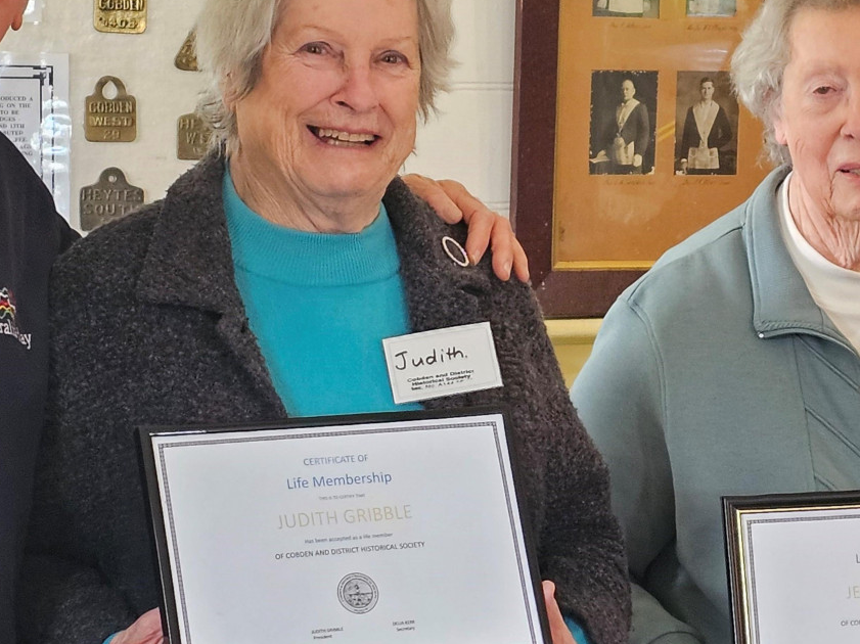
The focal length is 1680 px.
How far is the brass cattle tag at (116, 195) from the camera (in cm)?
270.9
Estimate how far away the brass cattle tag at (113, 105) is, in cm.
270.1
